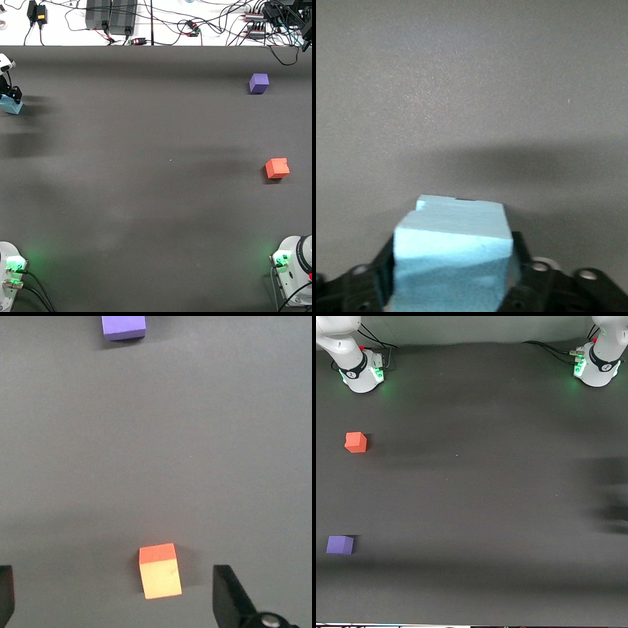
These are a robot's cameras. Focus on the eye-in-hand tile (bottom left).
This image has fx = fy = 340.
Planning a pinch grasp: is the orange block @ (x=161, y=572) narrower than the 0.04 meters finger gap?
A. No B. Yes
A.
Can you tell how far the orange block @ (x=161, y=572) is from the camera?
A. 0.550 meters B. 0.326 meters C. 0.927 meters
A.
